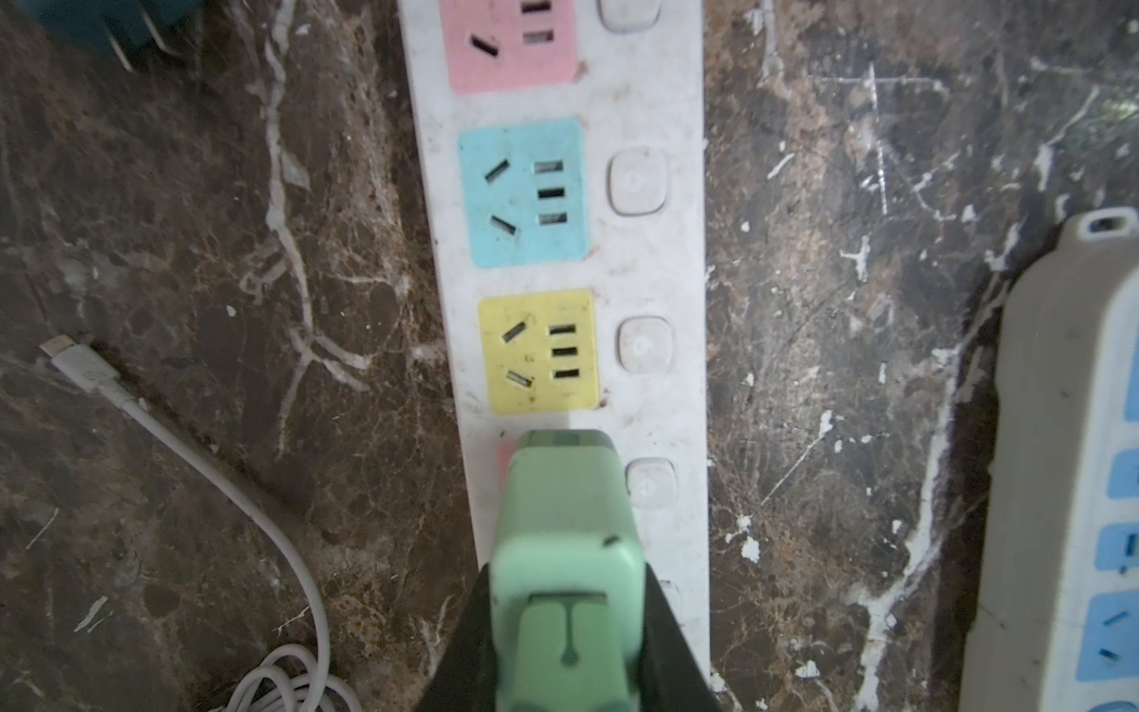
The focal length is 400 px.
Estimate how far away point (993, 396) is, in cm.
14.7
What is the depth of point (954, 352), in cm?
14.4
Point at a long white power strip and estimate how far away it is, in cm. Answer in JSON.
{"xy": [559, 90], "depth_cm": 10.2}
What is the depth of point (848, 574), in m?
0.164
